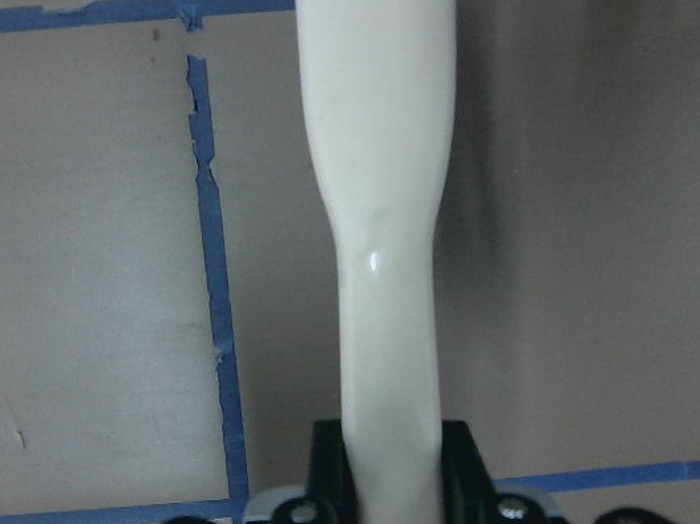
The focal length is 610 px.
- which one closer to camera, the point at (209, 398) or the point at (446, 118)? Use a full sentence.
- From the camera's viewpoint, the closer of the point at (209, 398) and the point at (446, 118) is the point at (446, 118).
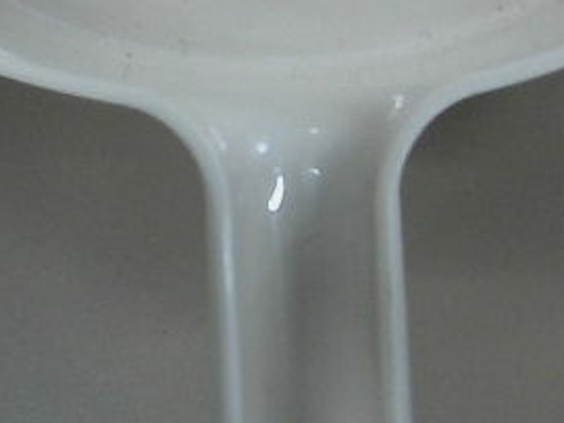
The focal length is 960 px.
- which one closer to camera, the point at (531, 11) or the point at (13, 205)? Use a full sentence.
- From the camera's viewpoint, the closer of the point at (531, 11) and the point at (13, 205) is the point at (531, 11).
